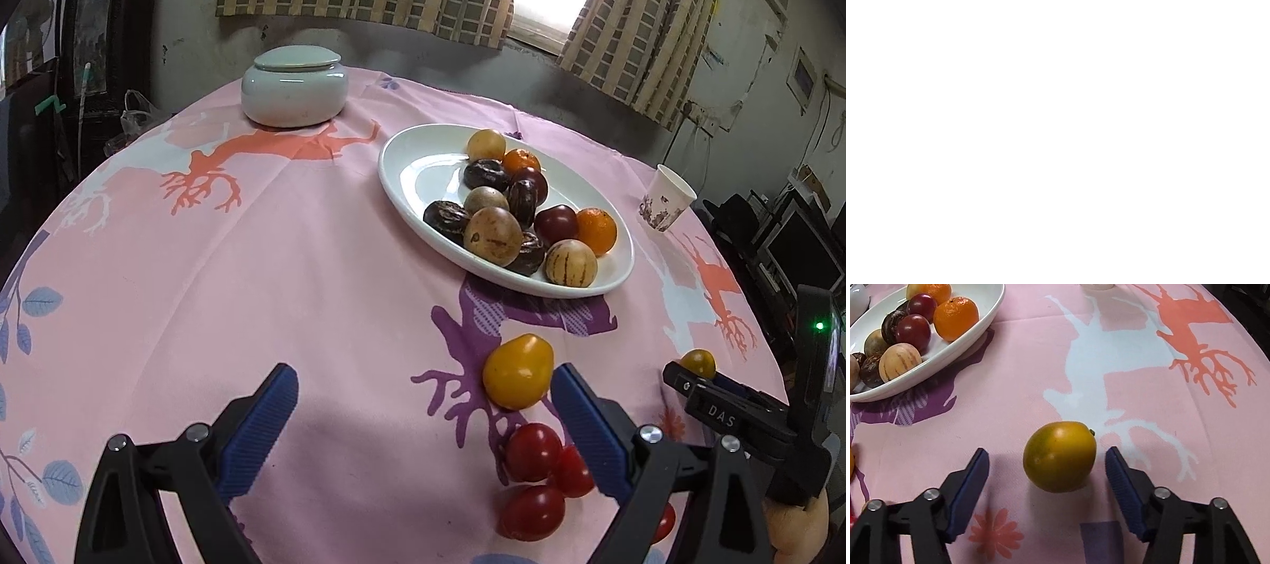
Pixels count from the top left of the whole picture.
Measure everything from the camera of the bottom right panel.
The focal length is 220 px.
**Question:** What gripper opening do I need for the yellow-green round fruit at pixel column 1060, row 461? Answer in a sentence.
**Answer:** The span of the yellow-green round fruit at pixel column 1060, row 461 from edge to edge is 3.8cm.

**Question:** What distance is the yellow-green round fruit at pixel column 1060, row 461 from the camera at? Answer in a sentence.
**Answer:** The depth of the yellow-green round fruit at pixel column 1060, row 461 is 10.0cm.

